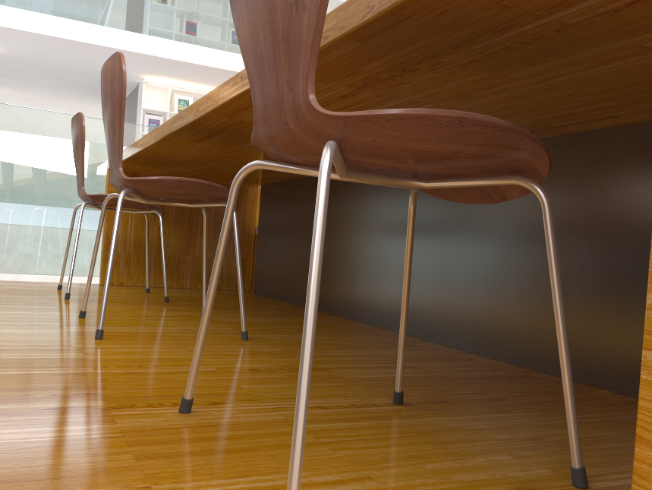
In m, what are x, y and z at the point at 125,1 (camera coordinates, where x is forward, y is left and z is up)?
(7.87, 2.29, 2.79)

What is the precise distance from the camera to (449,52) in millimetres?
1002

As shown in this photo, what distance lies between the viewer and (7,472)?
2.28 ft

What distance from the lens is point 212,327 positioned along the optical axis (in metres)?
1.98

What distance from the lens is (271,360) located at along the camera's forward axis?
4.83 feet

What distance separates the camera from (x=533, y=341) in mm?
1591

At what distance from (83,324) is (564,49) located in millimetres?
1435

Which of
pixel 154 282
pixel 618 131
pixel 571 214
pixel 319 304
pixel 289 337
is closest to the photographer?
pixel 618 131

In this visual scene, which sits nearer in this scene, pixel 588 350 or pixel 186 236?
pixel 588 350

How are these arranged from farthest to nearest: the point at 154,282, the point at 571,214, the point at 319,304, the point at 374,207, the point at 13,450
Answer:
the point at 154,282 → the point at 319,304 → the point at 374,207 → the point at 571,214 → the point at 13,450

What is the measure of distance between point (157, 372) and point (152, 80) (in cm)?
847

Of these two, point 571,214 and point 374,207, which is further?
point 374,207

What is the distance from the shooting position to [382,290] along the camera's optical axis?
226 cm

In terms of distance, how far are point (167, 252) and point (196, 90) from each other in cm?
623

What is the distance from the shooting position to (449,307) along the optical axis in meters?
1.91

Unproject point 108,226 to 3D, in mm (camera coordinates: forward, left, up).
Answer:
(3281, 1047, 87)

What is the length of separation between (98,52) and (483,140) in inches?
318

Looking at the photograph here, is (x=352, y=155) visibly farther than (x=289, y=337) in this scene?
No

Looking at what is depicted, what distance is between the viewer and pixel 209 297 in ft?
3.14

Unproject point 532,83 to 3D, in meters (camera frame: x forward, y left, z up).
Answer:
(1.13, -0.35, 0.27)

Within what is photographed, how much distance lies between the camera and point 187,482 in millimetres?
696

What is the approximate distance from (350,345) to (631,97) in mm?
944

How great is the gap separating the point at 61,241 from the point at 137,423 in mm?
2549
